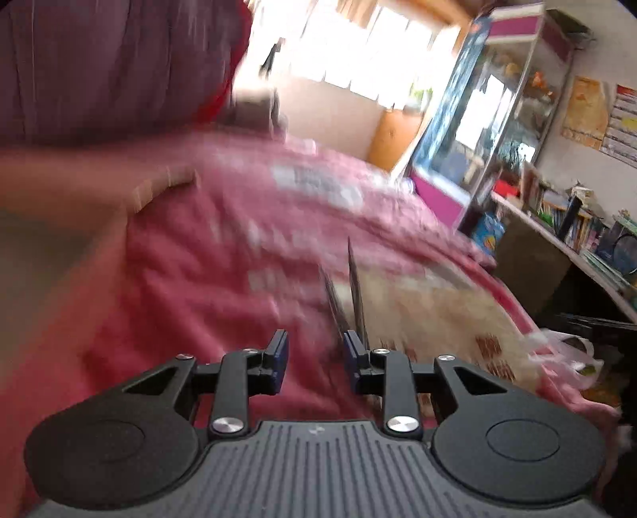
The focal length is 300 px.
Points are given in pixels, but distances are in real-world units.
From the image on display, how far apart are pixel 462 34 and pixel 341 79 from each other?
5.027ft

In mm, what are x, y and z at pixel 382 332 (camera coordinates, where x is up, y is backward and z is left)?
(-58, -251, -58)

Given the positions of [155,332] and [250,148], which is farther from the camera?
[250,148]

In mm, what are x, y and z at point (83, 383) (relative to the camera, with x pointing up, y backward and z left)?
(-70, -126, 137)

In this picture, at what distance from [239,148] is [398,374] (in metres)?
0.690

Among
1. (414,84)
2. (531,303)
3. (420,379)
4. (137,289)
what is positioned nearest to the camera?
(420,379)

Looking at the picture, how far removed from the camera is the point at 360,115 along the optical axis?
3.183 m

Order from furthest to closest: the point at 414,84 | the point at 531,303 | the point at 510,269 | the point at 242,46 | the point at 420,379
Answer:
the point at 414,84
the point at 510,269
the point at 531,303
the point at 242,46
the point at 420,379

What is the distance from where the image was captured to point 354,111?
315.2cm

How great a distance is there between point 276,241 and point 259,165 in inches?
12.39

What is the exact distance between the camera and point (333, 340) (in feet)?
0.775

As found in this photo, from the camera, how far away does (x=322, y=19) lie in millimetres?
2482

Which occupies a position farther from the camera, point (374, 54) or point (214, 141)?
point (374, 54)

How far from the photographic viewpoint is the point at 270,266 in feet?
0.940

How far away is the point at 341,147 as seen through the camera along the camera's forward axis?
333.5cm

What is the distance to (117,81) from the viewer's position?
1.154 feet

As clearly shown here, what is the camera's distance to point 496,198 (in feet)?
4.085

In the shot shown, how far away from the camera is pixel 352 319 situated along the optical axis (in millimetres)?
256

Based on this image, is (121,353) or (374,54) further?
(374,54)

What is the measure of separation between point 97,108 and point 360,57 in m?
3.373

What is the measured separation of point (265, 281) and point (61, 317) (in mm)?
179

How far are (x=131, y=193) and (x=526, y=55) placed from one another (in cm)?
220.5

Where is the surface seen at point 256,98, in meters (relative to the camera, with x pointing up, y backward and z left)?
(0.588, -0.922, 0.209)
